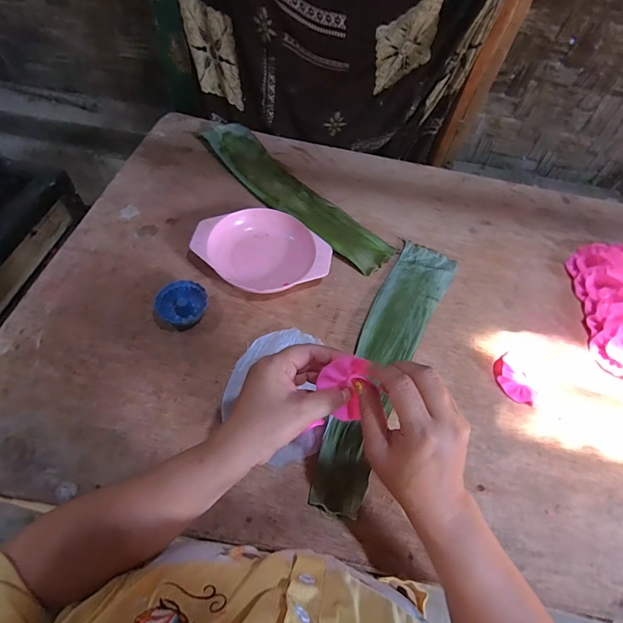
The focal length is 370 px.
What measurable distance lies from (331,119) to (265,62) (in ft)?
0.47

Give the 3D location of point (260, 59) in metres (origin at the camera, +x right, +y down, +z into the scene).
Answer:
(-0.083, -0.411, 0.601)

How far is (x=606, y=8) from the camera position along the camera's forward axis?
1.921ft

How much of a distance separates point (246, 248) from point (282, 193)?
0.14 m

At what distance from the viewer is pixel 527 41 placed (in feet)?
2.11

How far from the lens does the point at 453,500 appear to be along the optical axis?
0.903 feet

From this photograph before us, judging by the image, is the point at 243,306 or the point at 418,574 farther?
the point at 243,306

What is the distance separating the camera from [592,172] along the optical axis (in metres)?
0.81

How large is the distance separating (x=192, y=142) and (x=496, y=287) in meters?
0.56

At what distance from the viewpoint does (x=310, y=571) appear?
27.3 cm

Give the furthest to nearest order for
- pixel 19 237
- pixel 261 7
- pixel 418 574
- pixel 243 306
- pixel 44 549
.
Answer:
pixel 19 237, pixel 261 7, pixel 243 306, pixel 418 574, pixel 44 549

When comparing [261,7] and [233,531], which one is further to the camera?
[261,7]

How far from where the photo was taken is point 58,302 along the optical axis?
465 millimetres

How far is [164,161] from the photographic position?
2.041 ft

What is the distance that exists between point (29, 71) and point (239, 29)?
0.58 m

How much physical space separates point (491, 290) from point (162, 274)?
18.61 inches

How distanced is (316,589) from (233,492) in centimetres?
15.1

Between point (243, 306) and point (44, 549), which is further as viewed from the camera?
point (243, 306)

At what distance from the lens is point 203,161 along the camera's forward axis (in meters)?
0.64

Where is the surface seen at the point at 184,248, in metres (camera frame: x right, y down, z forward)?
(-0.180, -0.089, 0.523)

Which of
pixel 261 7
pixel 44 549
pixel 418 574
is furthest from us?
pixel 261 7

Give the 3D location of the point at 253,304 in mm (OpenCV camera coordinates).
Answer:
(-78, -10, 494)

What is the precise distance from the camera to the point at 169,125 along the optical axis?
0.65 m
